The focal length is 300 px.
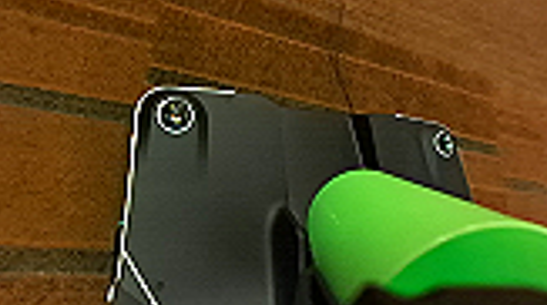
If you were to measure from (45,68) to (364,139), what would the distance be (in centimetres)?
64.4

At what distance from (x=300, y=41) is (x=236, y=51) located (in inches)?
8.45

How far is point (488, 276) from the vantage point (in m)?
0.138

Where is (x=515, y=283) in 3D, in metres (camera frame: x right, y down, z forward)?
(0.101, 0.055, 0.128)

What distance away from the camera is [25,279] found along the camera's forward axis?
1.871ft

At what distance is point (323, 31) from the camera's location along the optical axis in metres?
0.912

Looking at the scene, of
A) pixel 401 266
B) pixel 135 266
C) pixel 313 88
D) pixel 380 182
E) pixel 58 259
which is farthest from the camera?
pixel 313 88

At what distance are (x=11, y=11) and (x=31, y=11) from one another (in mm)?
91

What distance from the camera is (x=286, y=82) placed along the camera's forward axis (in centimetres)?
75.9

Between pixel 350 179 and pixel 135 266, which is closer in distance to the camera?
pixel 350 179

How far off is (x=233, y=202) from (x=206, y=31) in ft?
1.794

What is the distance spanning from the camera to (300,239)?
16.68 inches

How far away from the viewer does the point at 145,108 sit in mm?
444

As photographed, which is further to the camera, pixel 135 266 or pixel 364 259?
pixel 135 266

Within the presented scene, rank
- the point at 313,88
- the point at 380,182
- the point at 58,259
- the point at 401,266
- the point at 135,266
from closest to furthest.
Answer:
the point at 401,266
the point at 380,182
the point at 135,266
the point at 58,259
the point at 313,88

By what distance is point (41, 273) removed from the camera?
1.885 ft

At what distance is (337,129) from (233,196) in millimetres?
286

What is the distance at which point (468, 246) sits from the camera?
0.144 m

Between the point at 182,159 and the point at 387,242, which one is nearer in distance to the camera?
the point at 387,242

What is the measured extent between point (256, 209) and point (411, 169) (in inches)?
13.45

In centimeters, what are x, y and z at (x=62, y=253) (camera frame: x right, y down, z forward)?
(-33.7, 16.1, 48.4)

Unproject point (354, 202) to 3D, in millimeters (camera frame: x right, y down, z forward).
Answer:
(39, 24, 148)

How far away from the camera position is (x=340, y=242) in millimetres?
135
